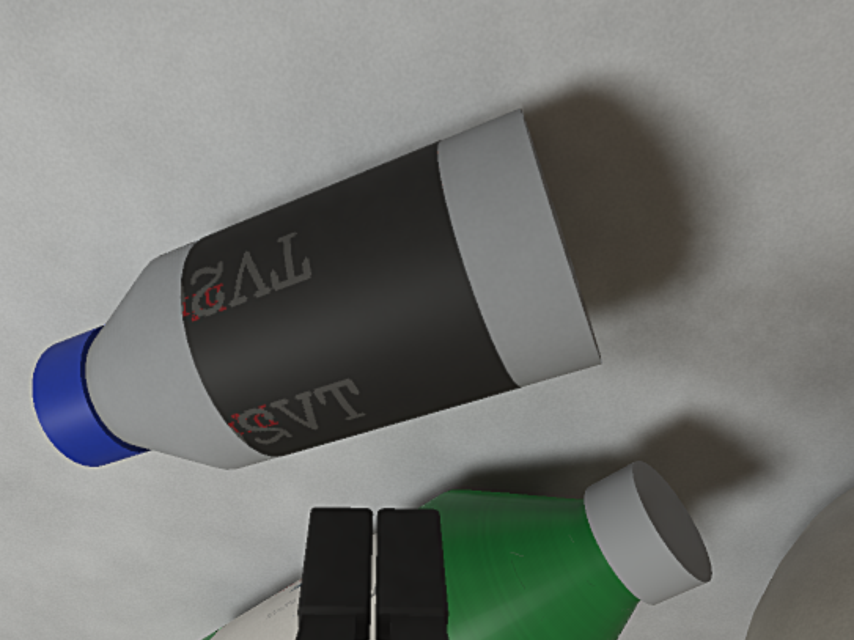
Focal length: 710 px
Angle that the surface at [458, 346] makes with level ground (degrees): 1
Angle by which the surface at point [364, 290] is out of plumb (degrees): 56
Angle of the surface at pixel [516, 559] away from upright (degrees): 18
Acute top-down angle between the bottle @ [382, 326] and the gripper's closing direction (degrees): 25
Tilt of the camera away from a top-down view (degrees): 34
